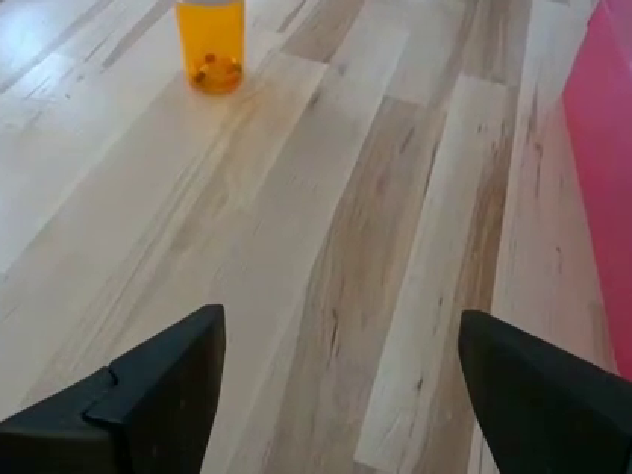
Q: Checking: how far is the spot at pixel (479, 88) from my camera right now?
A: 13.7 inches
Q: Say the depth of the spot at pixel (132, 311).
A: 8.7 inches
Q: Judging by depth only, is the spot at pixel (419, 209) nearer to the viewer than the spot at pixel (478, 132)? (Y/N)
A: Y
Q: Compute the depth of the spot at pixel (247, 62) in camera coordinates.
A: 13.5 inches
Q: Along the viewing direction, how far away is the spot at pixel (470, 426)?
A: 8.0 inches
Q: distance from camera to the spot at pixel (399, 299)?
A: 9.3 inches
